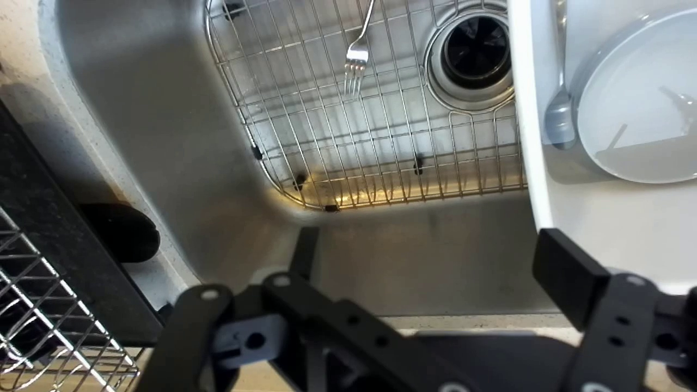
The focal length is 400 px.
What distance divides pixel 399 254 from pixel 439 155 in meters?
0.153

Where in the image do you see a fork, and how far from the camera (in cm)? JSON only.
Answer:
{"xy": [357, 57], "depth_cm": 50.0}

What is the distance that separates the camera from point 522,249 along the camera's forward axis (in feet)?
1.543

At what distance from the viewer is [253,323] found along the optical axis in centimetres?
11.1

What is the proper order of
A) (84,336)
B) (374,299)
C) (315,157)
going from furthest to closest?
(315,157) → (374,299) → (84,336)

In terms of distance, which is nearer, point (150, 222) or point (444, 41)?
point (150, 222)

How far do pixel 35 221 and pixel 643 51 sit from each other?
588mm

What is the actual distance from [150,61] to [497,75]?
40.4cm

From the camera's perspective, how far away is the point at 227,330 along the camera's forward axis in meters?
0.103

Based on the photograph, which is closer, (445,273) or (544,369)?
(544,369)

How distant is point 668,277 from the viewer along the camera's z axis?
1.166 feet

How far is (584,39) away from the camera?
407 millimetres

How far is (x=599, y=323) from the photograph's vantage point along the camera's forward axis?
9.1 centimetres

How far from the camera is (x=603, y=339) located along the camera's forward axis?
8.6cm

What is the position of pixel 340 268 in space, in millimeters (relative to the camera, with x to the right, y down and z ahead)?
(-15, 96, 535)

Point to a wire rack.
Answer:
[43,304]

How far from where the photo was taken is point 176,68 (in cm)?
48.4

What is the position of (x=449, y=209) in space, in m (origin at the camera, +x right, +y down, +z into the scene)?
(0.139, 0.018, 0.567)

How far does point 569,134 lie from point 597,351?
0.428 m
